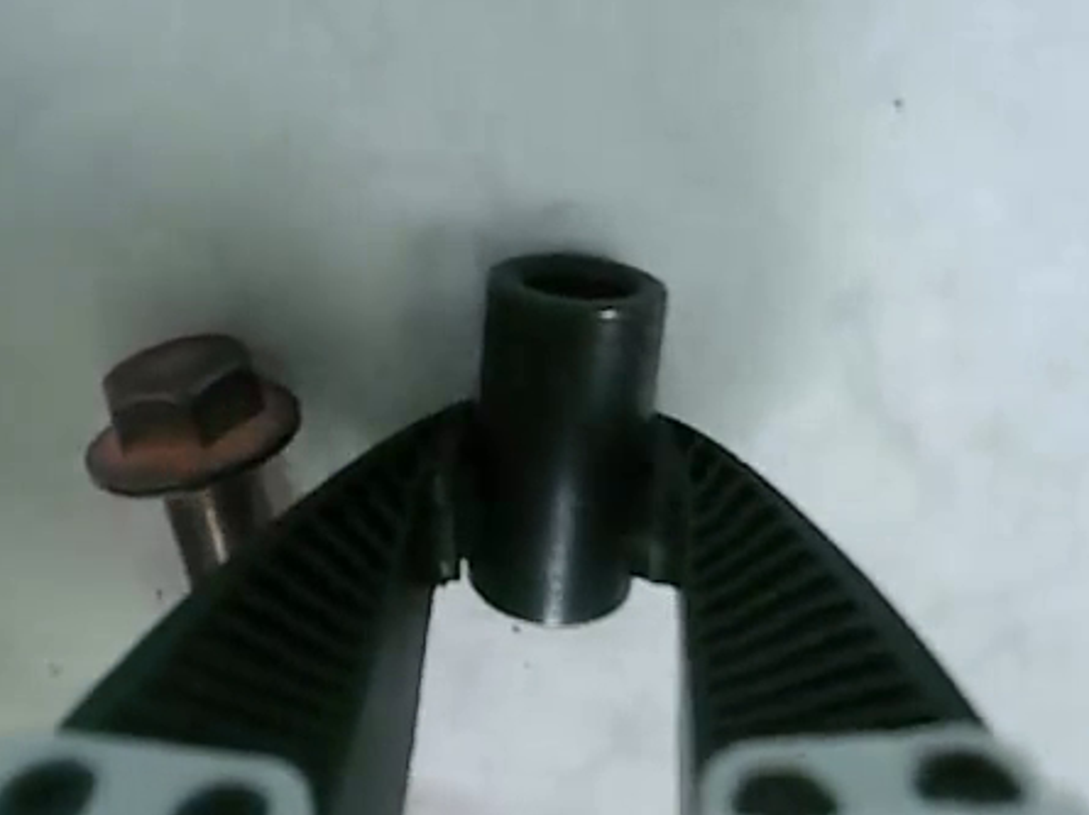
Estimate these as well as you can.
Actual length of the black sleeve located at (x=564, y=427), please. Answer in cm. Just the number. 4.0
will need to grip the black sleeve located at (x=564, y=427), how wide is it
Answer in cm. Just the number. 1.7
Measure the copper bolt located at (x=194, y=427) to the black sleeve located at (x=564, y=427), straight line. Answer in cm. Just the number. 3.9
